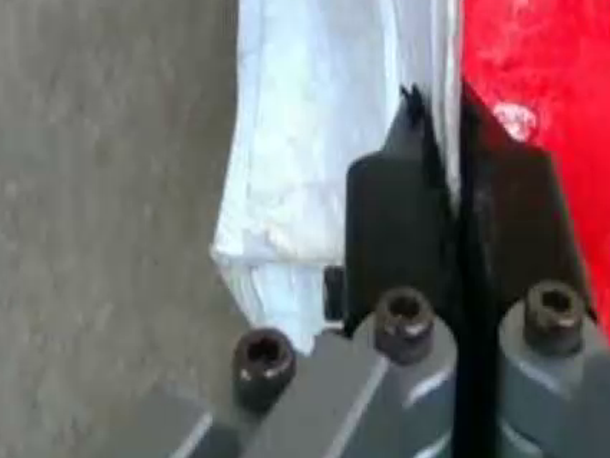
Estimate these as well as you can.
the depth at the spot at (231, 312)?
Options: 6.8 inches | 13.1 inches
=> 6.8 inches
Which is closer: the spot at (348, 91), the spot at (482, 188)?
Options: the spot at (348, 91) | the spot at (482, 188)
=> the spot at (482, 188)
How far does the camera sit from the spot at (368, 58)?
Options: 12.3 inches | 6.0 inches
=> 6.0 inches
Depth of the spot at (471, 188) from the viewer?
Options: 8.2 inches | 15.0 inches | 27.4 inches | 4.5 inches
=> 4.5 inches
Along the viewing direction, how far away is the spot at (442, 361)?
Options: 3.6 inches | 1.2 inches | 2.0 inches
=> 3.6 inches
